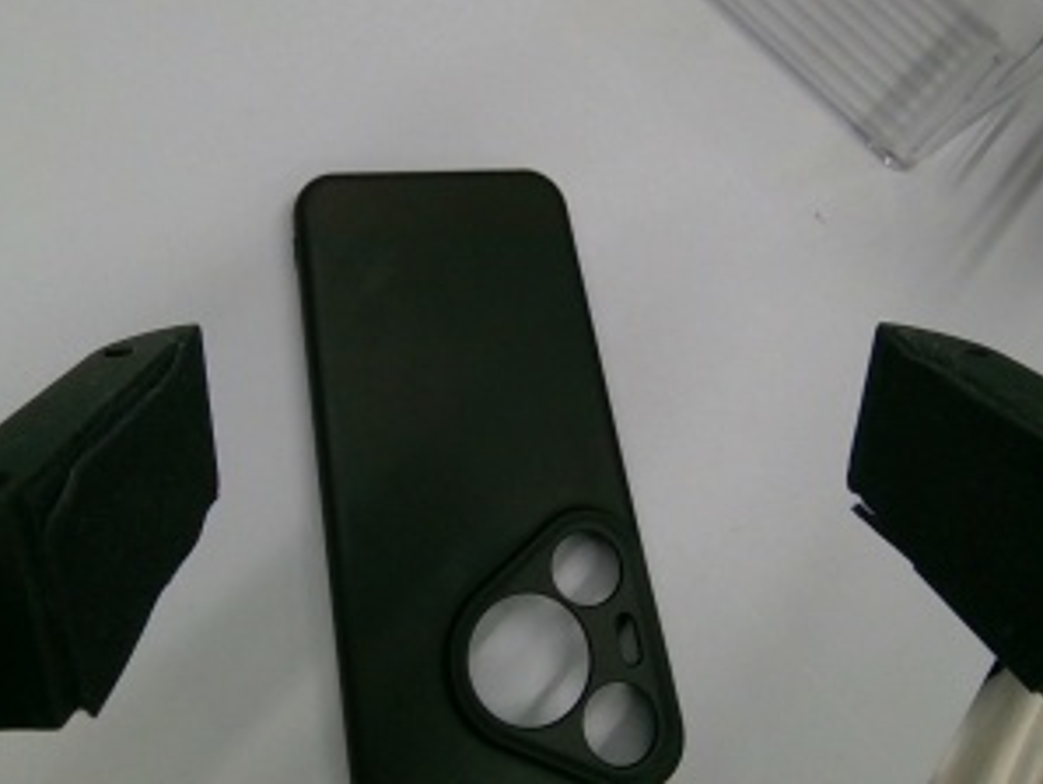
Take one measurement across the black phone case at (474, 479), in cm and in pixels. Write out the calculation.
True span ≈ 7.6 cm
Endpoints: (325, 496), (620, 464)
Apparent span = √((620 - 325)² + (496 - 464)²) = 297 px
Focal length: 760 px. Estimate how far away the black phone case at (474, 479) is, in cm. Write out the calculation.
Depth = focal length × true span / apparent span = 760 × 7.6 / 297 = 19.4 cm
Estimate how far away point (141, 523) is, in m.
0.071
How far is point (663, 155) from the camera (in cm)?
25.0
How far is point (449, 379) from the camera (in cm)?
19.7
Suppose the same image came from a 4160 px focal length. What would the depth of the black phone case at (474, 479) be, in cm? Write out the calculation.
Depth = focal length × true span / apparent span = 4160 × 7.6 / 297 = 106.5 cm
